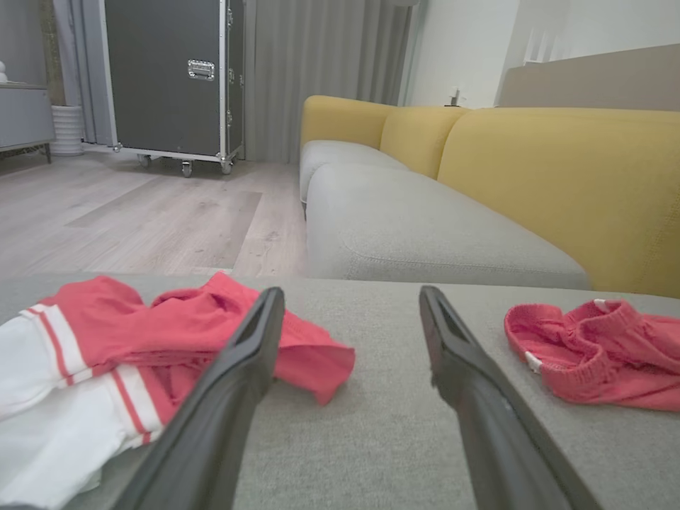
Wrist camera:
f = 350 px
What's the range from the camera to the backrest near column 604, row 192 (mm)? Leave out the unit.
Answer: 757
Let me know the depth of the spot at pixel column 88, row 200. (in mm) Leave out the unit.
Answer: 1746
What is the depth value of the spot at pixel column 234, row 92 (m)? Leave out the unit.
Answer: 2.661
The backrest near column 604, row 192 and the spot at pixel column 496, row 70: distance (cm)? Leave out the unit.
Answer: 131.5
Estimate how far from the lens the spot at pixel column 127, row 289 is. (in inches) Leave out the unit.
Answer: 11.2
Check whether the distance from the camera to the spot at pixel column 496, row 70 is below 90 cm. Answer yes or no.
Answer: No.
